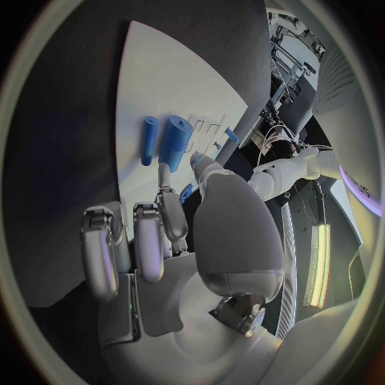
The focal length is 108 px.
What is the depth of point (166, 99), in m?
0.10
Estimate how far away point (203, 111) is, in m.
0.16
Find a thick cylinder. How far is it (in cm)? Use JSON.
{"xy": [175, 143], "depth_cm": 12.3}
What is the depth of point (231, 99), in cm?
19.5
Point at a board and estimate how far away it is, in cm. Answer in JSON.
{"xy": [153, 80], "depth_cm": 7.7}
